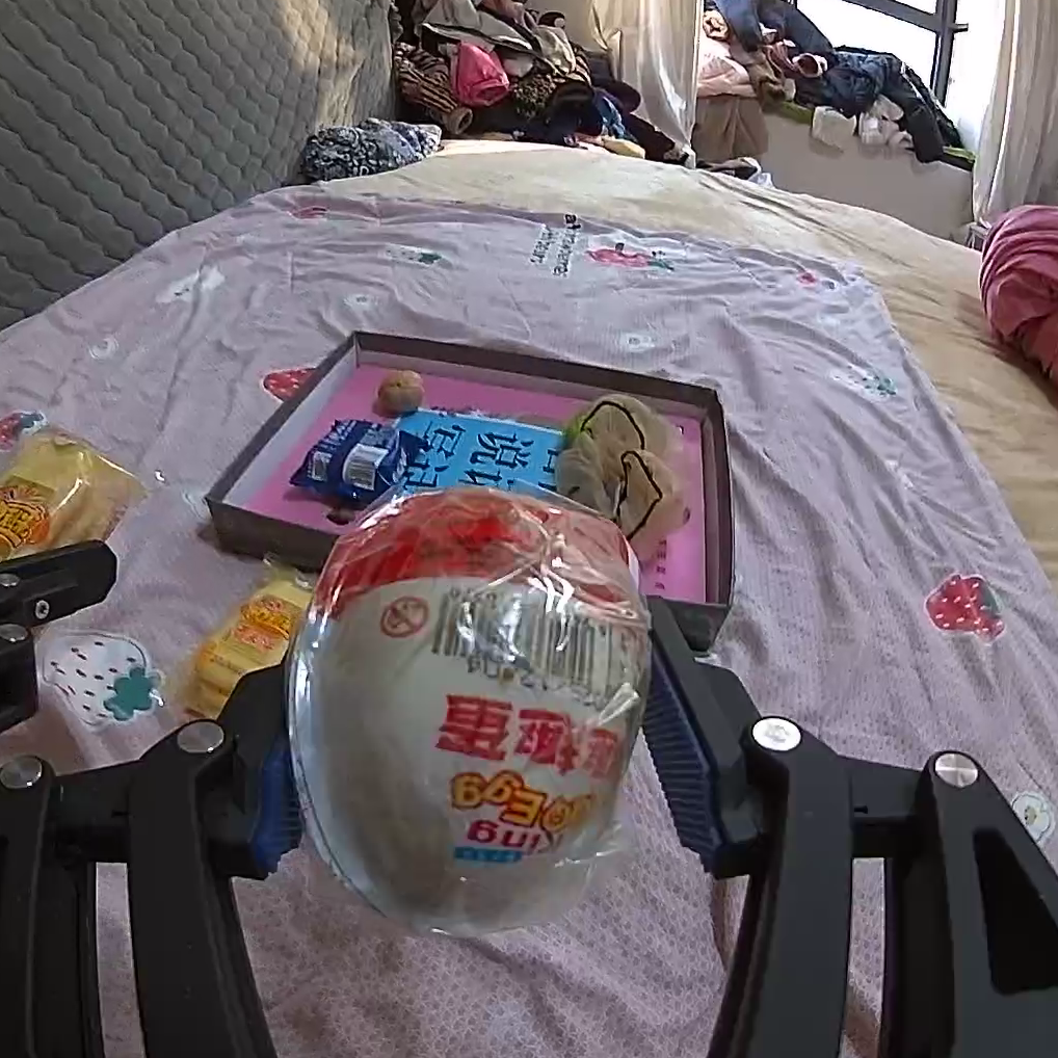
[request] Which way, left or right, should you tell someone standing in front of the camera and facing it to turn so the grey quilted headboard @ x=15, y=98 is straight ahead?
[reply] Right
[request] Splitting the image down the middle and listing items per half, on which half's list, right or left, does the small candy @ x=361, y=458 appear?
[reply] Left
